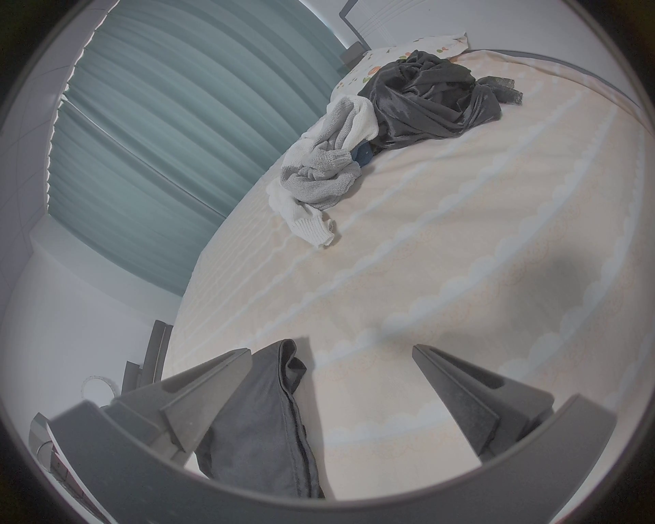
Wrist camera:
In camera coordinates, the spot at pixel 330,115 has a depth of 226 mm.
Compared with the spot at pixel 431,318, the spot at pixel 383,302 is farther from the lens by 34 mm.
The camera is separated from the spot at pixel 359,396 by 129 mm.
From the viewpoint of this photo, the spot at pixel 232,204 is 1458 mm away.
